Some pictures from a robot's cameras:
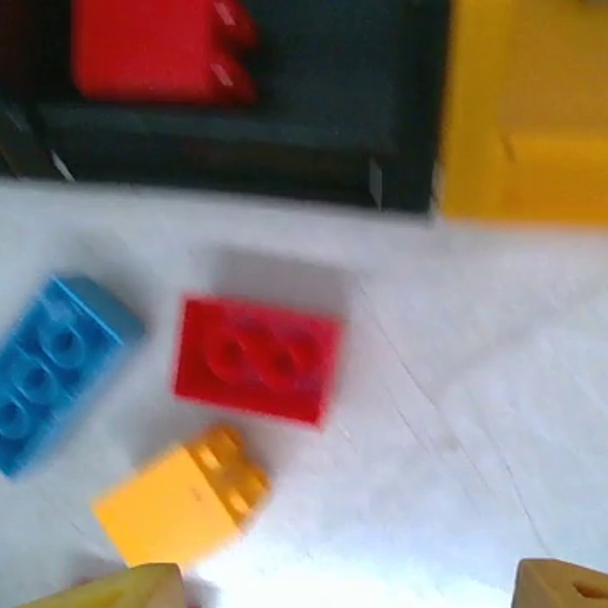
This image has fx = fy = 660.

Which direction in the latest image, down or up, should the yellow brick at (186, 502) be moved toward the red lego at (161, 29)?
up
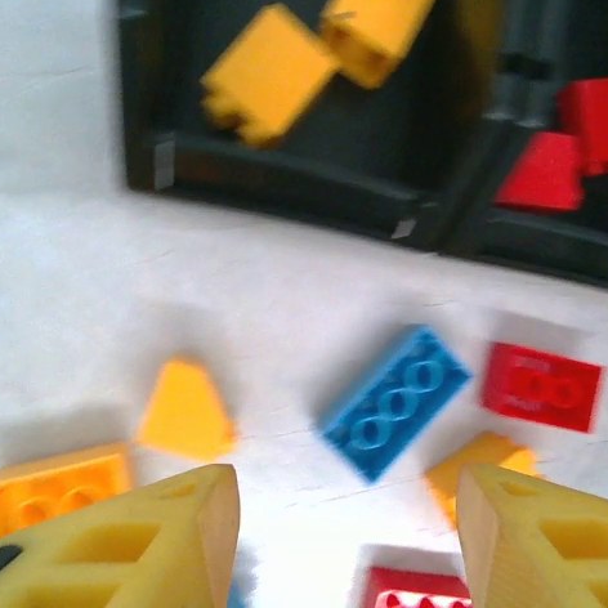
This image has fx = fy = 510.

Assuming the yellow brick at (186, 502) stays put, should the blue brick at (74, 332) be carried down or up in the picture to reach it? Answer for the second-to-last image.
down
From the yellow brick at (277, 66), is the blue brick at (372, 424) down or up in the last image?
down
